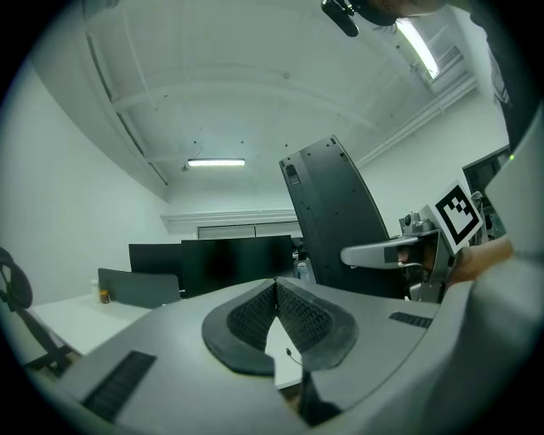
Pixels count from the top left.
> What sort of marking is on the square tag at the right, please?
A black-and-white blocky code pattern
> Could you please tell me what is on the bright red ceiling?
The ceiling is white, not red; it has lights.
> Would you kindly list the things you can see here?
I can see gripper fingers, dark monitors, a white table, a tilted dark panel, a square black-and-white marker, part of a chair and ceiling lights.
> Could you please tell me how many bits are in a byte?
Eight bits
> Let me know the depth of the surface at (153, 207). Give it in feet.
About 8.6 feet from the camera.
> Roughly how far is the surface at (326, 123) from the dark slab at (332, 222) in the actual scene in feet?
Roughly 10.6 feet in a straight line.
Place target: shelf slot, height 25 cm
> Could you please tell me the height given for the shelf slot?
25 cm
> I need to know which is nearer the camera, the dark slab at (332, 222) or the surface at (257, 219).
the dark slab at (332, 222)
